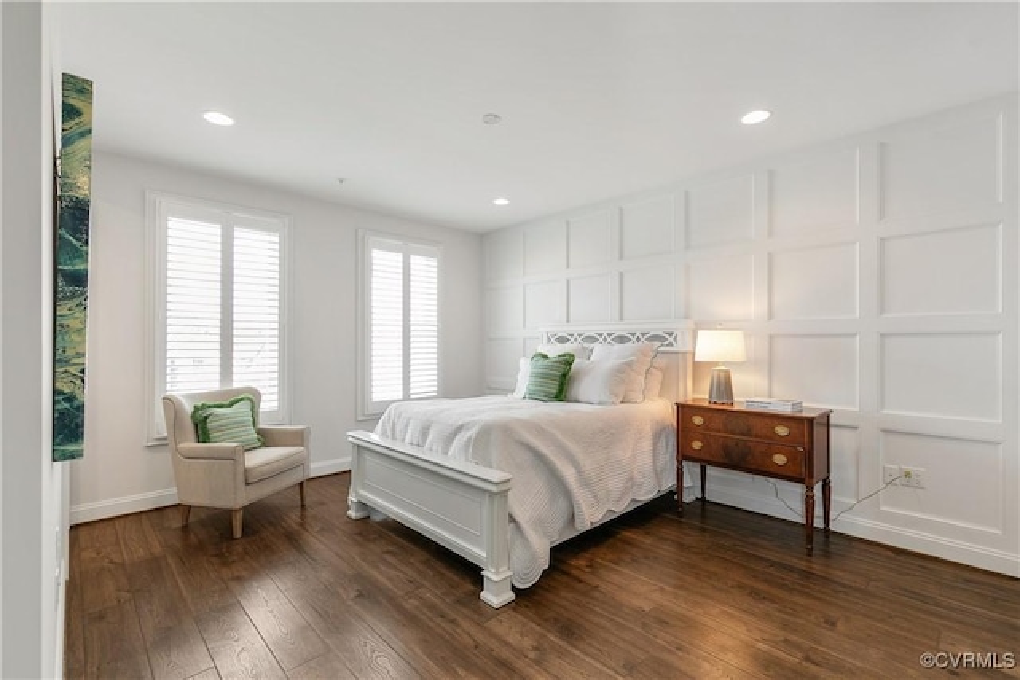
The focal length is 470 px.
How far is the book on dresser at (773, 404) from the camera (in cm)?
305.8
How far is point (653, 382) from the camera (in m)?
3.83
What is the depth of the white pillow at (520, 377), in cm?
417.6
